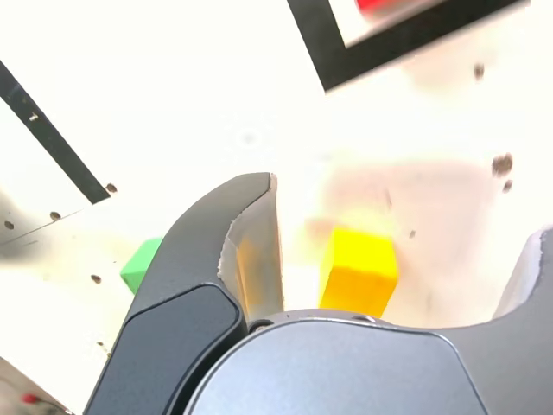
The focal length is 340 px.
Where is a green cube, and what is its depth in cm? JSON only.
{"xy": [140, 265], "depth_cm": 23.0}
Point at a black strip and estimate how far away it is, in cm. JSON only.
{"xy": [52, 139], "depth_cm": 22.8}
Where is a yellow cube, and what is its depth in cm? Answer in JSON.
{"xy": [359, 271], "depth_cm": 19.8}
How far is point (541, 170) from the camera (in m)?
0.186
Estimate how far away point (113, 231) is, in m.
0.264
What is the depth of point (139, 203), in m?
0.245
